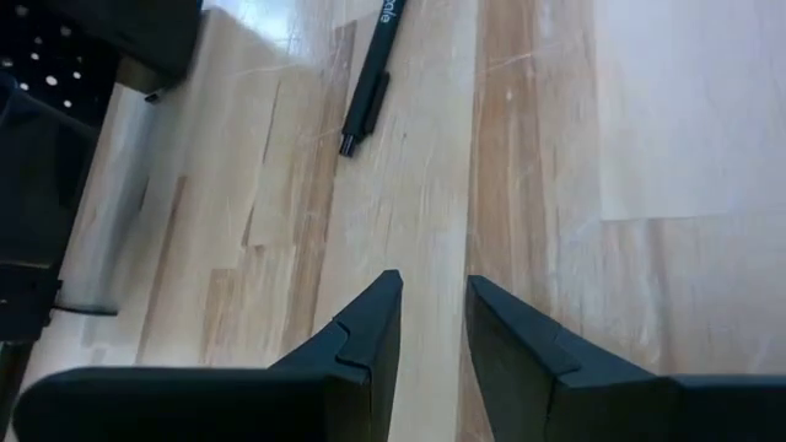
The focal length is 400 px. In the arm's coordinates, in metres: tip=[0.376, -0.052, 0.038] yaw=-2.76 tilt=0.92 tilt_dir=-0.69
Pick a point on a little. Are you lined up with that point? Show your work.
Little: pixel (372, 84)
Where the gripper would land if lowered vertically: (479, 314)
Offset right in the image: about -0.036 m
Offset up in the image: about 0.107 m
Image right, in the arm's axes = (cos(yaw), sin(yaw)) = (cos(-2.76), sin(-2.76)) = (-0.928, -0.372)
Image up, in the arm's axes = (-sin(yaw), cos(yaw)) = (0.372, -0.928)
Move = offset right * image right + offset up * image up = -0.036 * (-0.928, -0.372) + 0.107 * (0.372, -0.928) = (0.073, -0.086) m
Goal = tip + move = (0.376, -0.052) + (0.073, -0.086) = (0.449, -0.138) m
Length of the move = sqrt(0.073^2 + (-0.086)^2) = 0.113 m
Lined up (within 0.02 m)? 0.113 >= 0.02, so no
